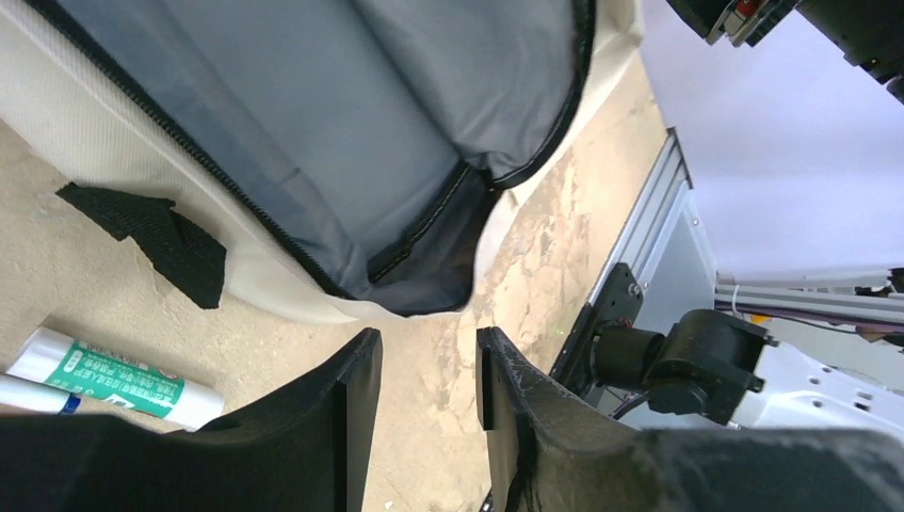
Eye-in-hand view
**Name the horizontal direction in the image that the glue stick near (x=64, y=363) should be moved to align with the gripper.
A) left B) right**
B

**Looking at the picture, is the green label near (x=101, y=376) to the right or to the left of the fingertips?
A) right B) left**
B

